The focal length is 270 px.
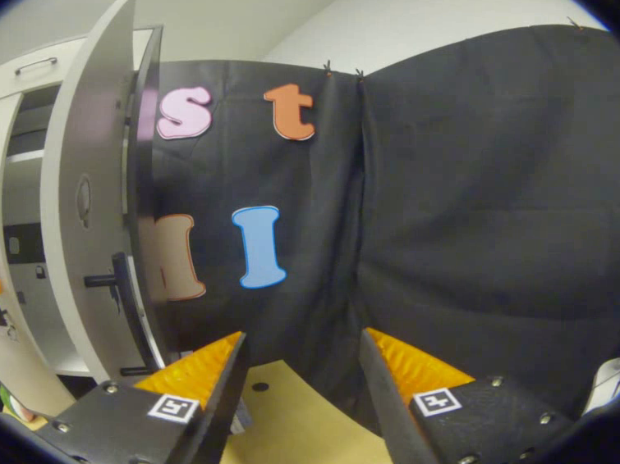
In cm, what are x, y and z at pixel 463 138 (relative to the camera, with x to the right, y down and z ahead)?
(42.9, -29.1, 59.5)

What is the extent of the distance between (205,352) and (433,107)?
864mm

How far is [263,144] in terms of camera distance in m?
0.803

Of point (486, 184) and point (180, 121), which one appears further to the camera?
point (180, 121)

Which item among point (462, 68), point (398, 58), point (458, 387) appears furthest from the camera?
point (398, 58)

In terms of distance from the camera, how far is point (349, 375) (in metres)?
1.055

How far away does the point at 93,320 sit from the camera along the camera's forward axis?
141mm

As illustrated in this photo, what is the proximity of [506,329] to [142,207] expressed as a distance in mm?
889

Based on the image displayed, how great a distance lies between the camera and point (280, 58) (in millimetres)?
1584

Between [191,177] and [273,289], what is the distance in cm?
49.9

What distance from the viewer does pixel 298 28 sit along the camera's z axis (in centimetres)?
139.1

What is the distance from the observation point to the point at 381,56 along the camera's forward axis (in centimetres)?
85.6

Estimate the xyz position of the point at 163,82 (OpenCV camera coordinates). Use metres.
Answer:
(-0.483, -0.563, 0.634)

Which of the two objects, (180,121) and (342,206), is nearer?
(180,121)

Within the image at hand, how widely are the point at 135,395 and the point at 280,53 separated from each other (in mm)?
2244

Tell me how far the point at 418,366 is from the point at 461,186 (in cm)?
67.1

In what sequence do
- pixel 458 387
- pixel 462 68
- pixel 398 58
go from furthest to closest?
pixel 398 58 > pixel 462 68 > pixel 458 387

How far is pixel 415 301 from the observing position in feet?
2.562

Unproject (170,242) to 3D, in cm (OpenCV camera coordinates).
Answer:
(-42.3, 3.8, 71.8)

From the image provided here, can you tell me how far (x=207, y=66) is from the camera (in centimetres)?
69.2

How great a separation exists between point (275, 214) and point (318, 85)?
0.593 m

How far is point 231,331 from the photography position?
0.827 metres

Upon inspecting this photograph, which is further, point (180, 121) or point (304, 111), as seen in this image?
point (304, 111)
